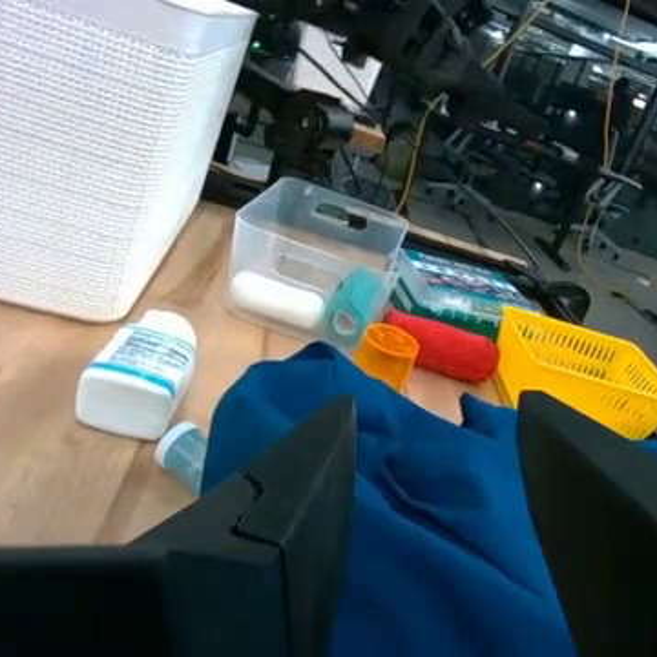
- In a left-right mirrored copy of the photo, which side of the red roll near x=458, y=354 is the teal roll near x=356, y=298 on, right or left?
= right
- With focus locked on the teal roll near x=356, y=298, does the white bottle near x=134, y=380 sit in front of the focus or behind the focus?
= in front of the focus
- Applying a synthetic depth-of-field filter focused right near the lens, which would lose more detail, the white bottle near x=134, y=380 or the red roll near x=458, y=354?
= the red roll
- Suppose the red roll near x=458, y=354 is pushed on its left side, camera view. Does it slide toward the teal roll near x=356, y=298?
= no
